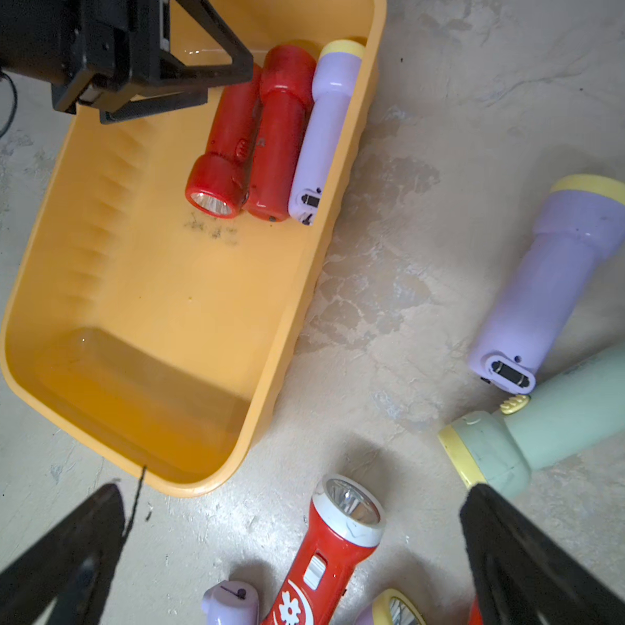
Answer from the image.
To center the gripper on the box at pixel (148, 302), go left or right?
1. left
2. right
1
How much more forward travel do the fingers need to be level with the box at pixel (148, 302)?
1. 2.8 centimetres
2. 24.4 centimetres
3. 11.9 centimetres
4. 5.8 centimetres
2
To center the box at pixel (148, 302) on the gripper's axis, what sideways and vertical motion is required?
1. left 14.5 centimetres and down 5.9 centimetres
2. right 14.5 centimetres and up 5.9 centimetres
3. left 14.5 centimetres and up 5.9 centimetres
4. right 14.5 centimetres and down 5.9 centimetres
1
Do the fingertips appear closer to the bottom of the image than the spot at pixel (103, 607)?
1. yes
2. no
2
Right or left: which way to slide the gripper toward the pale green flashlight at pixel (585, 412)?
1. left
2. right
2
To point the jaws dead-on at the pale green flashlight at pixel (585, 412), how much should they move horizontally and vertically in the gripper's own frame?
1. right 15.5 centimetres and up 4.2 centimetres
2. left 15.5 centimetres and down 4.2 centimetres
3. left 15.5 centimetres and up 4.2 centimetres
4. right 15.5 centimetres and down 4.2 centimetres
4
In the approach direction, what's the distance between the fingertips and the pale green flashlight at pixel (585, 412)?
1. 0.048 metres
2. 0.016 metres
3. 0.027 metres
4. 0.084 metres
4
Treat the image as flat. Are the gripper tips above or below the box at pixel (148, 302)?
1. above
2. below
2
